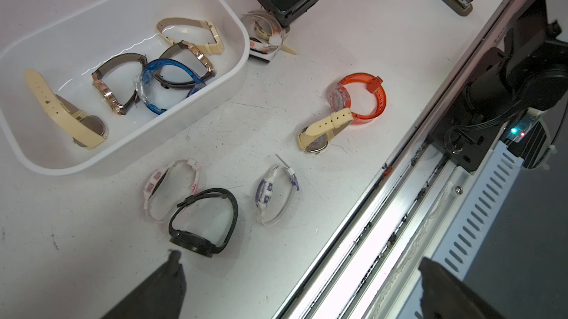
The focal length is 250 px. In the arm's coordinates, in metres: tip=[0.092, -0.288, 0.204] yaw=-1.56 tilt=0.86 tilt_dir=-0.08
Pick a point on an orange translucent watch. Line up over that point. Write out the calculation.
Orange translucent watch: at (363, 97)
Spot straight below the gripper: (280, 254)
Gap right in the picture ≈ 0.113 m
Gap up in the picture ≈ 0.186 m
Picture right, in the arm's axes = (cos(yaw), sin(yaw)) = (cos(-1.56), sin(-1.56)) = (0.011, -1.000)
Picture up, in the arm's axes = (-sin(yaw), cos(yaw)) = (1.000, 0.011)
Move = gap right · picture right + gap up · picture up = 0.113 · (0.011, -1.000) + 0.186 · (1.000, 0.011) = (0.187, -0.111) m
Target = tip + move = (0.092, -0.288) + (0.187, -0.111) = (0.279, -0.399) m
Length of the move = √(0.187² + (-0.111)²) = 0.217 m
Lined up before moving (within 0.02 m)? 0.217 ≥ 0.02, so no
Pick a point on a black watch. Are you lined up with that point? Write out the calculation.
Black watch: at (204, 220)
Spot straight below the gripper: (280, 254)
Gap right in the picture ≈ -0.086 m
Gap up in the picture ≈ 0.033 m
Picture right, in the arm's axes = (cos(yaw), sin(yaw)) = (cos(-1.56), sin(-1.56)) = (0.011, -1.000)
Picture up, in the arm's axes = (-sin(yaw), cos(yaw)) = (1.000, 0.011)
Move = gap right · picture right + gap up · picture up = -0.086 · (0.011, -1.000) + 0.033 · (1.000, 0.011) = (0.032, 0.086) m
Target = tip + move = (0.092, -0.288) + (0.032, 0.086) = (0.124, -0.202) m
Length of the move = √(0.032² + 0.086²) = 0.092 m
Lined up (within 0.02 m)? 0.092 ≥ 0.02, so no
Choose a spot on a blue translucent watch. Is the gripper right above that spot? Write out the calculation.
Blue translucent watch: at (165, 90)
Spot straight below the gripper: (280, 254)
Gap right in the picture ≈ -0.151 m
Gap up in the picture ≈ 0.183 m
Picture right, in the arm's axes = (cos(yaw), sin(yaw)) = (cos(-1.56), sin(-1.56)) = (0.011, -1.000)
Picture up, in the arm's axes = (-sin(yaw), cos(yaw)) = (1.000, 0.011)
Move = gap right · picture right + gap up · picture up = -0.151 · (0.011, -1.000) + 0.183 · (1.000, 0.011) = (0.181, 0.153) m
Target = tip + move = (0.092, -0.288) + (0.181, 0.153) = (0.273, -0.135) m
Length of the move = √(0.181² + 0.153²) = 0.237 m
Lined up (within 0.02 m)? 0.237 ≥ 0.02, so no
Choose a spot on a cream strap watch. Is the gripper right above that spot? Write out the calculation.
Cream strap watch: at (65, 114)
Spot straight below the gripper: (280, 254)
Gap right in the picture ≈ -0.222 m
Gap up in the picture ≈ 0.125 m
Picture right, in the arm's axes = (cos(yaw), sin(yaw)) = (cos(-1.56), sin(-1.56)) = (0.011, -1.000)
Picture up, in the arm's axes = (-sin(yaw), cos(yaw)) = (1.000, 0.011)
Move = gap right · picture right + gap up · picture up = -0.222 · (0.011, -1.000) + 0.125 · (1.000, 0.011) = (0.123, 0.223) m
Target = tip + move = (0.092, -0.288) + (0.123, 0.223) = (0.215, -0.065) m
Length of the move = √(0.123² + 0.223²) = 0.255 m
Lined up (within 0.02 m)? 0.255 ≥ 0.02, so no
